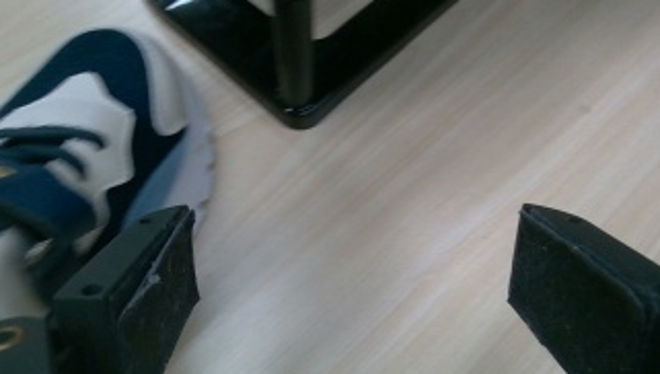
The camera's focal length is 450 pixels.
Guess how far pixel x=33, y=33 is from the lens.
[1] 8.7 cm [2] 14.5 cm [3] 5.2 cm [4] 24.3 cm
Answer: [4]
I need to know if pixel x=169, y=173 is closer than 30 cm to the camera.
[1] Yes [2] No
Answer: [1]
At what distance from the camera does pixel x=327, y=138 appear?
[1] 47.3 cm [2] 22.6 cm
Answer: [2]
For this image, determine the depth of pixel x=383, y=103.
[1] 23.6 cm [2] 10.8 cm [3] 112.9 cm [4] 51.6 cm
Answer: [1]
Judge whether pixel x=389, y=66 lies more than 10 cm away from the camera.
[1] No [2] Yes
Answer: [2]
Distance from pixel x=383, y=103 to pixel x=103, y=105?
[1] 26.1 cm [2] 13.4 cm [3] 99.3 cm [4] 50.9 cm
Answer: [2]
